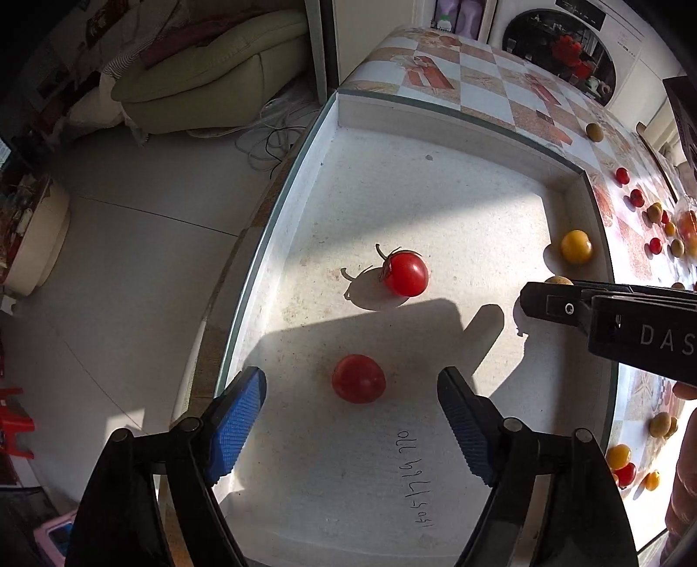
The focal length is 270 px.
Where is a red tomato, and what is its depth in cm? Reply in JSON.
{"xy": [356, 378], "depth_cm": 10.9}
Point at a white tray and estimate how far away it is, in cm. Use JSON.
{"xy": [453, 188], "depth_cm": 16.0}
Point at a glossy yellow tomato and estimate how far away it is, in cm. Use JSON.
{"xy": [577, 249], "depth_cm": 13.1}
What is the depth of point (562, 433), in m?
0.113
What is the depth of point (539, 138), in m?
0.190
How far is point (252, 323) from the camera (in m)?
0.119
